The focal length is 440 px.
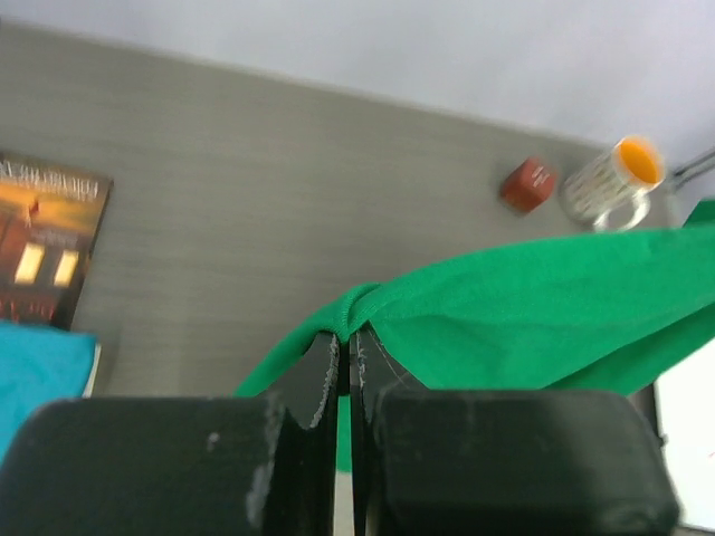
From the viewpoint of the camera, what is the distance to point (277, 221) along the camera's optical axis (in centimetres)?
58.6

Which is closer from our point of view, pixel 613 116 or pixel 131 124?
pixel 131 124

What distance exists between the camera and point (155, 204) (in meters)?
0.546

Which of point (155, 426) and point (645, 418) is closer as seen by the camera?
point (155, 426)

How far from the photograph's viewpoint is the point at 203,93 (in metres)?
0.612

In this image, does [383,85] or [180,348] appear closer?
[180,348]

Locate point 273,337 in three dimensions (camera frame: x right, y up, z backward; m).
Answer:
(-0.104, -0.082, -0.536)

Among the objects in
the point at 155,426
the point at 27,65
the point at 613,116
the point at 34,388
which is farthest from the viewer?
the point at 613,116

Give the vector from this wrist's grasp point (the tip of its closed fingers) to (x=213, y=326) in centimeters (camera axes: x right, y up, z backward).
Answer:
(-16.8, -4.9, -37.1)

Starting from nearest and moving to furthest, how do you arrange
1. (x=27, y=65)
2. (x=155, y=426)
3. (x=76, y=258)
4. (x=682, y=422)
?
(x=155, y=426) → (x=76, y=258) → (x=27, y=65) → (x=682, y=422)

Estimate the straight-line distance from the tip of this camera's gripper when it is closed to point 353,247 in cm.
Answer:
46.0

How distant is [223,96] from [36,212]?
0.283 m

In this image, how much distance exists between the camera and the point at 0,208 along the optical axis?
1.553 feet

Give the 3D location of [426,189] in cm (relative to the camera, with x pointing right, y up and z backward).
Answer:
(10.3, 12.4, -67.1)

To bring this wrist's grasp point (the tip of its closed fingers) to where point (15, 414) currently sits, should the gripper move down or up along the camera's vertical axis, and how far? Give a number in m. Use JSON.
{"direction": "down", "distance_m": 0.111}

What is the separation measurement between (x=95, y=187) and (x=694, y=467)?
85.5 centimetres

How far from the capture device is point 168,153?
57.1cm

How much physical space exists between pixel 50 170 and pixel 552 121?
2.467 ft

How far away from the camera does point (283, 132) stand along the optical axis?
0.630 meters

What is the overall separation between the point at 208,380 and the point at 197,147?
1.002ft

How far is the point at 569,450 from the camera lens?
3.2 cm

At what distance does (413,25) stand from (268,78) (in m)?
0.224

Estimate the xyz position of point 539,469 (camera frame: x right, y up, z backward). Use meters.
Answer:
(0.013, -0.014, -0.031)

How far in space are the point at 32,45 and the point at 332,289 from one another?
0.502m

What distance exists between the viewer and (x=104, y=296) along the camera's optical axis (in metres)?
0.496

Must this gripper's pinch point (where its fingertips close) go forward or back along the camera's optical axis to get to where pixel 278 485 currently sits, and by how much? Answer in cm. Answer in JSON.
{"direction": "back", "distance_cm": 11.3}

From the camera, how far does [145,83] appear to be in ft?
1.943
